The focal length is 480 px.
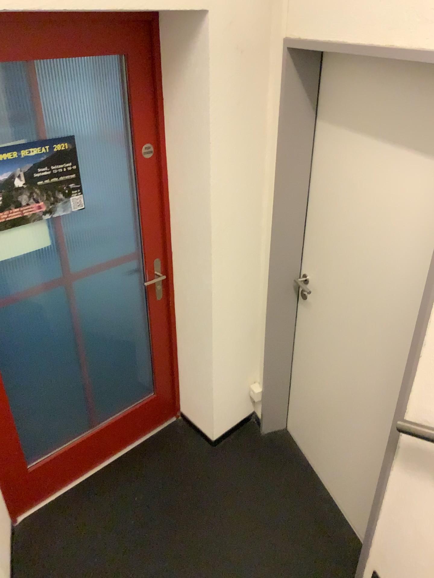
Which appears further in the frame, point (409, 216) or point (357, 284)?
point (357, 284)

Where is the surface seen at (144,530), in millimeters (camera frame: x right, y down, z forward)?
(-332, 1153, 2232)

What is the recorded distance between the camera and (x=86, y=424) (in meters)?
2.50

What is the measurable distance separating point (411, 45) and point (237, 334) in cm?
159

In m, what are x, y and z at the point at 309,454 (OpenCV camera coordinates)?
(0.50, 0.91, 2.55)

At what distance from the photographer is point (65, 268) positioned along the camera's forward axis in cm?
204

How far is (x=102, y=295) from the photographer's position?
2.22 metres

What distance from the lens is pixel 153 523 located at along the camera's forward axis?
7.42 feet

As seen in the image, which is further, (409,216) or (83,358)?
(83,358)

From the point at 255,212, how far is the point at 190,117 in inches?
21.1

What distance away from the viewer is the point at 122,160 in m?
2.06

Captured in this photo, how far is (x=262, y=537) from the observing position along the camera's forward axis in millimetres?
2201

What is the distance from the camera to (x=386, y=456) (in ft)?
5.18

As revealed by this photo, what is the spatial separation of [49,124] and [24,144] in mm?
131

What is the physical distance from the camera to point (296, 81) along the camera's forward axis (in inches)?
73.1

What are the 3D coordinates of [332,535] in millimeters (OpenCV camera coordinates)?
(535, 1163, 2211)

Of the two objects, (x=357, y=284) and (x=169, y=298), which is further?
(x=169, y=298)

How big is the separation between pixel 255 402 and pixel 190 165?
145 centimetres

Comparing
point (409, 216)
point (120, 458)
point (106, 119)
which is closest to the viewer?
point (409, 216)

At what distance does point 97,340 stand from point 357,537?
1.47 meters

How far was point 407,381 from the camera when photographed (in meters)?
1.47

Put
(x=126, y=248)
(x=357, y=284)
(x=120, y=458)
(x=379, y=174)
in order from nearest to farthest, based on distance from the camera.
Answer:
(x=379, y=174), (x=357, y=284), (x=126, y=248), (x=120, y=458)

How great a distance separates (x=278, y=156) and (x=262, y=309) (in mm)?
805
